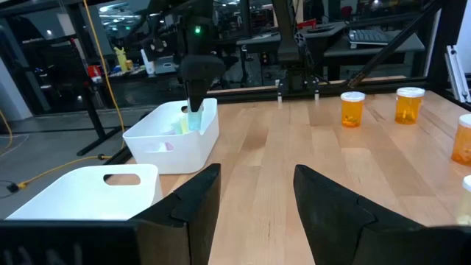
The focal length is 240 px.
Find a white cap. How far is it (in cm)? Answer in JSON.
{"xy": [354, 96], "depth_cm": 48.9}
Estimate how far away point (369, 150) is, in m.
0.429
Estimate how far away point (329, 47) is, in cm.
106.3
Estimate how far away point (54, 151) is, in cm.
264.5
